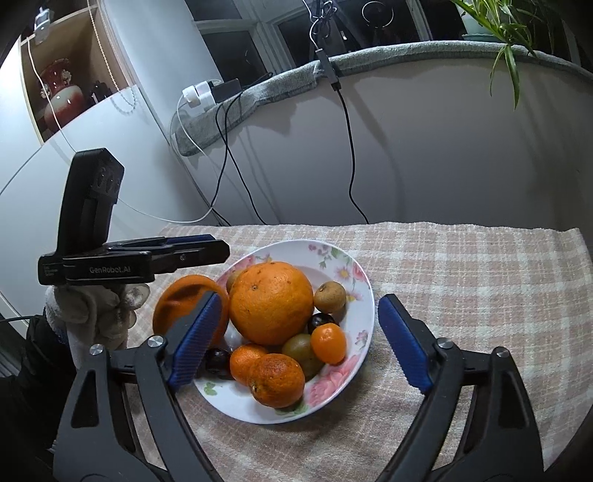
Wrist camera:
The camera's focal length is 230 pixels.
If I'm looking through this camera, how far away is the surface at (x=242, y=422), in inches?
About 5.5 inches.

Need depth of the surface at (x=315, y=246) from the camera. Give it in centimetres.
About 22.4 centimetres.

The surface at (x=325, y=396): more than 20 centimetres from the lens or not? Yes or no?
No.

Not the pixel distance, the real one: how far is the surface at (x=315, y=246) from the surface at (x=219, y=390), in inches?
About 6.4 inches.

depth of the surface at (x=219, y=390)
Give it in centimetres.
About 14.5 centimetres.

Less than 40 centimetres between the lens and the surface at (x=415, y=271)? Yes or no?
Yes.

